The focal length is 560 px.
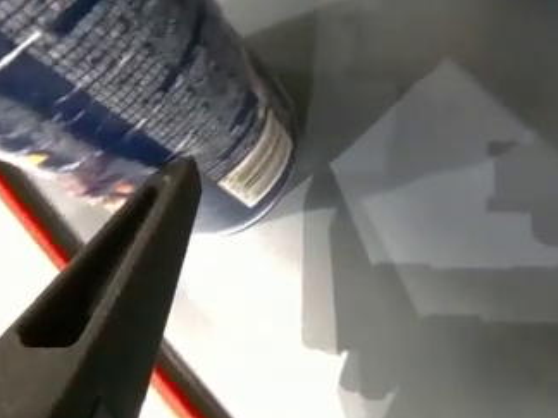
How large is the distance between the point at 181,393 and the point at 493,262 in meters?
0.117

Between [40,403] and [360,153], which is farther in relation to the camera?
[360,153]

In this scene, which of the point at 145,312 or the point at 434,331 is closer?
the point at 145,312

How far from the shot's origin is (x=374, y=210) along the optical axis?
0.199 m

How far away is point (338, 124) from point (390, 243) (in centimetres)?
4.9

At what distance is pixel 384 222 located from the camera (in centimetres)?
19.7

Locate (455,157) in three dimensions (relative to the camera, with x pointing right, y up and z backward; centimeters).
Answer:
(6.4, 1.9, -19.6)

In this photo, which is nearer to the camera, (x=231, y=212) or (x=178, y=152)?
(x=178, y=152)

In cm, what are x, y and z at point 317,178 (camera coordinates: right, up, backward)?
(1.5, 1.1, -20.6)

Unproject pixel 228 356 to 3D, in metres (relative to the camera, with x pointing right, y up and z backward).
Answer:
(-0.017, -0.052, -0.204)

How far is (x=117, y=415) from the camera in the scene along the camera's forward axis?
9.0 cm

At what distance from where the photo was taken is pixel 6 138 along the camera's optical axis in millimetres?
102

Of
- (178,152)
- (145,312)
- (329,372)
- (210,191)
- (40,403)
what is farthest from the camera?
(329,372)

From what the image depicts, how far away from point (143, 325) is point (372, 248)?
0.112 metres

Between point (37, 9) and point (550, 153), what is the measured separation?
0.168 metres

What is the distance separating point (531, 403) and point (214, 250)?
12.2 cm

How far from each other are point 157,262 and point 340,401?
0.110 meters

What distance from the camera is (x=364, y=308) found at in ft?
0.632

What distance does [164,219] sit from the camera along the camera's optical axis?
10.7cm

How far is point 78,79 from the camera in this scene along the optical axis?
0.308 ft

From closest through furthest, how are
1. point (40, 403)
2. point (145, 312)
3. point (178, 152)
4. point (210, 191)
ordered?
point (40, 403)
point (145, 312)
point (178, 152)
point (210, 191)

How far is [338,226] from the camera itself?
0.660 feet

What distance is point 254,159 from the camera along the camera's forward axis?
0.163 m
